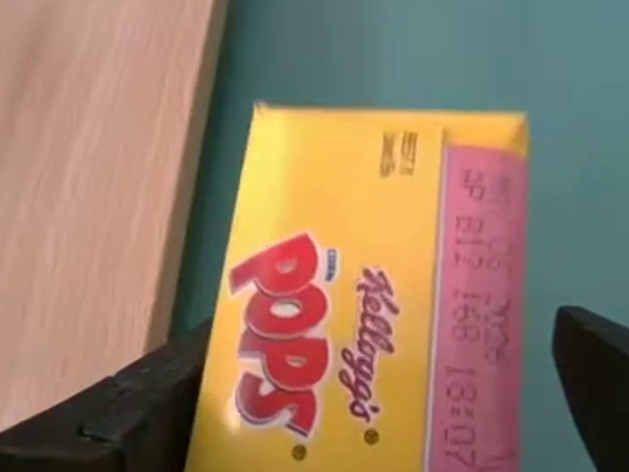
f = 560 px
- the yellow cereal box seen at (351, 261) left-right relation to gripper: left
